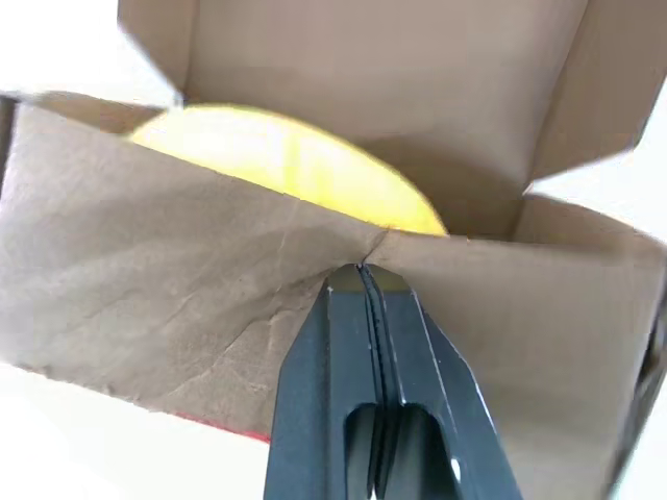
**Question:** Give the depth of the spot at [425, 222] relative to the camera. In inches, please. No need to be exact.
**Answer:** 4 in

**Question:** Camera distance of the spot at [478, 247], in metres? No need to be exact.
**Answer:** 0.10 m

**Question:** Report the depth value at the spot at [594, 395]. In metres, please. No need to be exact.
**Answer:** 0.09 m

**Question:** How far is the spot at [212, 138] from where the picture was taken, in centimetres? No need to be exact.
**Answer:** 11 cm

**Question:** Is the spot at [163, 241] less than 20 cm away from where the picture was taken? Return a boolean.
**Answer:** true

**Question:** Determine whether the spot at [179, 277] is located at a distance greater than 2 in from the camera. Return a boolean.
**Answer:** true

